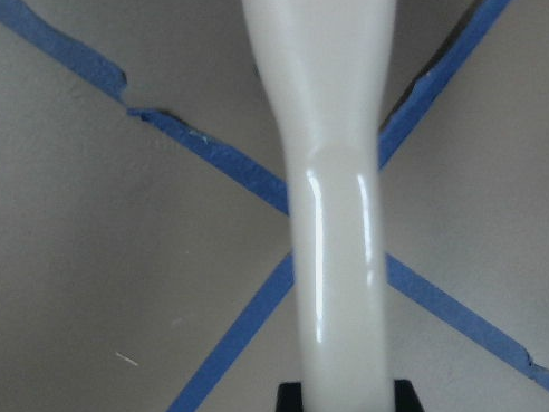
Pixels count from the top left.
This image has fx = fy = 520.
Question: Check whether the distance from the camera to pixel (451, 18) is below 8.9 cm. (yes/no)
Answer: No.

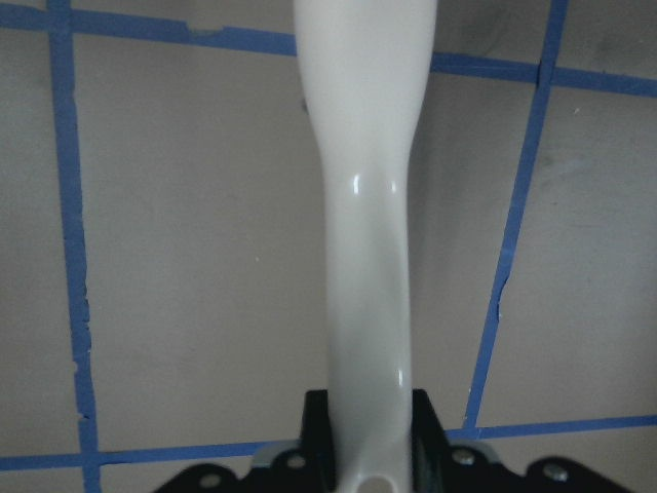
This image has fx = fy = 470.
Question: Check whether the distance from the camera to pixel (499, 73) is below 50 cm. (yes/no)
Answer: Yes.

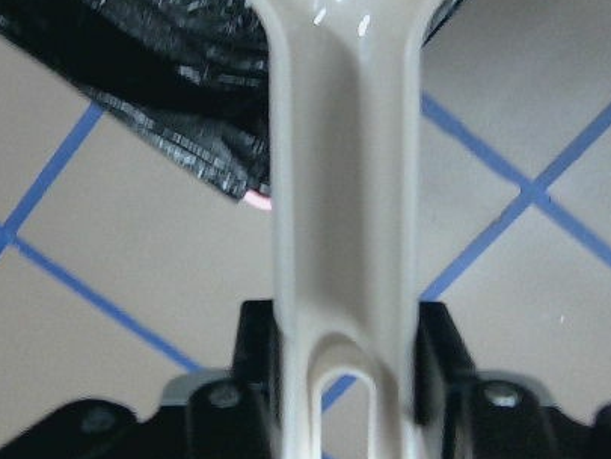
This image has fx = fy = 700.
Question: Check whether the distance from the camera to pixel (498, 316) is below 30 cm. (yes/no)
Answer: No.

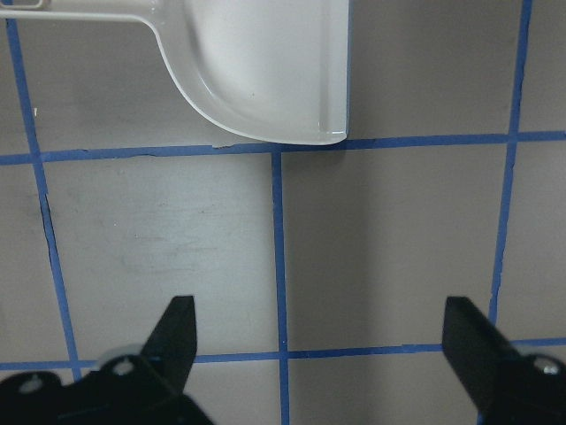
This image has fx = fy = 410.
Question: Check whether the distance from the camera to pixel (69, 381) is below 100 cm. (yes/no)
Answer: Yes.

